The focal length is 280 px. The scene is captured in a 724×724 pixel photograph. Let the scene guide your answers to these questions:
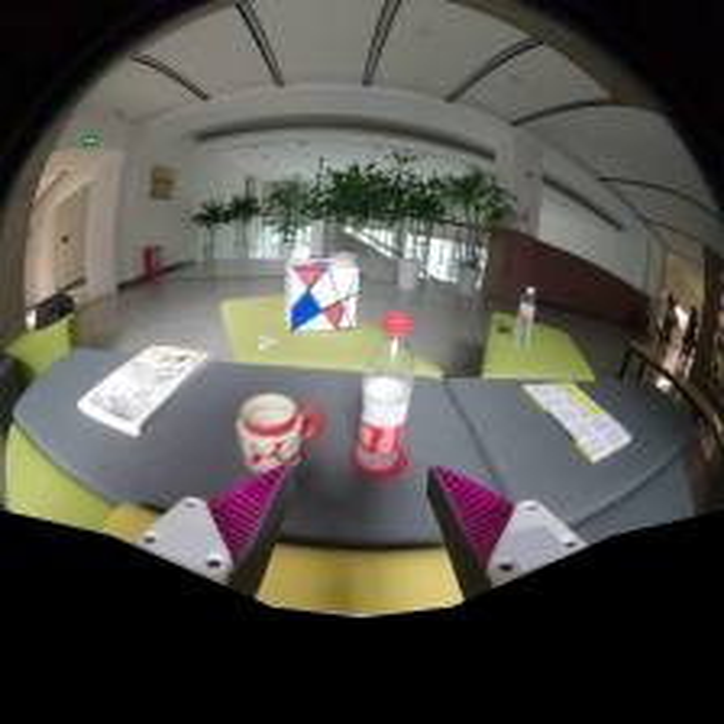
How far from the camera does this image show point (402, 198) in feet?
10.82

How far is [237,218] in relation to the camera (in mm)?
4950

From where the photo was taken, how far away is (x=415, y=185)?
126.71 inches

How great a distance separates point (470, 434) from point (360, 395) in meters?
0.24

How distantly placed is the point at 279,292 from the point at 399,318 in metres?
3.06

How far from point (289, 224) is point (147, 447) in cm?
578.1

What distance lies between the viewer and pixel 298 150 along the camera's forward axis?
17.358 feet

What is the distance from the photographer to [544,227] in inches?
225.98

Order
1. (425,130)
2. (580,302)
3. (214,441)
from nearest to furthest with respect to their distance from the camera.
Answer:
(214,441) → (425,130) → (580,302)

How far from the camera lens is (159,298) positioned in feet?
8.82

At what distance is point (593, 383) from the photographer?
2.506 feet

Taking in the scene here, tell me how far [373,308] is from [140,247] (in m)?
4.20

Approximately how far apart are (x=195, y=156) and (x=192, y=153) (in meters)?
0.16

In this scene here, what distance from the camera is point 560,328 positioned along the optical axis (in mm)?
3105

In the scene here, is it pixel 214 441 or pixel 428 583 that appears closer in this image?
pixel 428 583

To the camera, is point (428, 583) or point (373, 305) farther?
point (373, 305)

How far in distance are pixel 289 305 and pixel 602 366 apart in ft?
9.86

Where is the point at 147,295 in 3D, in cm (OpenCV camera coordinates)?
(-283.4, -85.8, 282.4)

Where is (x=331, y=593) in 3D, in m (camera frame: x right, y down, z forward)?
(-0.030, 0.221, 0.197)

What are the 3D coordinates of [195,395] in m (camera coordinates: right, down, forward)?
(-0.348, 0.073, 0.514)

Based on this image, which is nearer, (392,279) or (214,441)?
(214,441)

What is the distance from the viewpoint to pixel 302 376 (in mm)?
638

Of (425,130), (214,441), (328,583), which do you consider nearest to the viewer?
(328,583)
